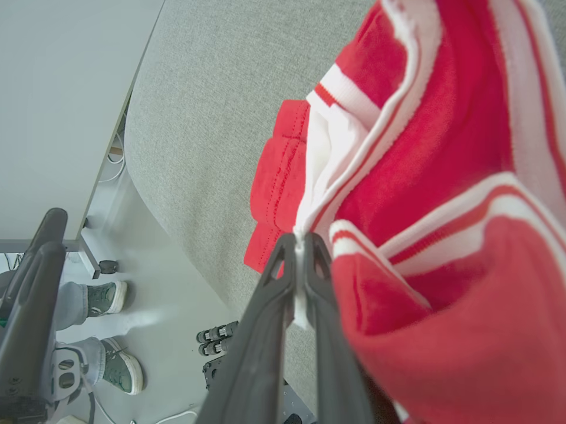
If I'm looking through this camera, how far away is the spot at pixel (150, 238)? A rough figure will do.
101cm
whats closer to the camera the spot at pixel (118, 396) or the spot at pixel (200, 231)
The spot at pixel (200, 231)
Estimate the distance between the camera and the spot at pixel (235, 80). A rough figure will do.
24cm
Estimate the camera's range to the spot at pixel (39, 287). A rough figure will do.
15cm
